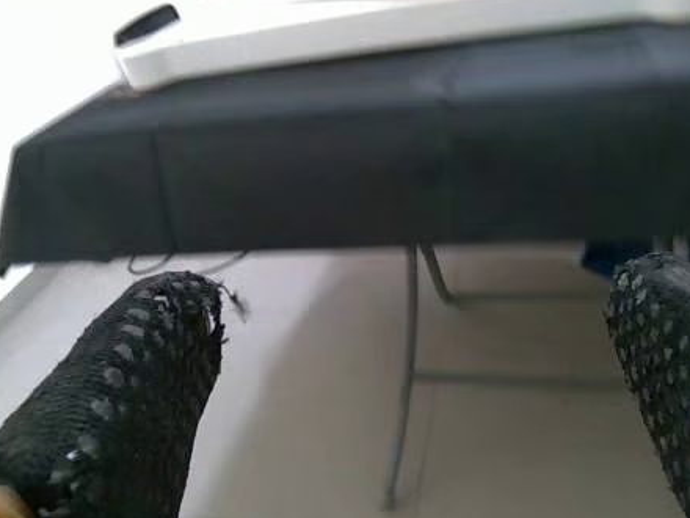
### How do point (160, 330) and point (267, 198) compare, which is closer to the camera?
Point (160, 330)

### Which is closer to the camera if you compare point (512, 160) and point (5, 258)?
Point (512, 160)

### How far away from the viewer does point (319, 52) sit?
53.5 cm

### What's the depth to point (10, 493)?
5.9 cm

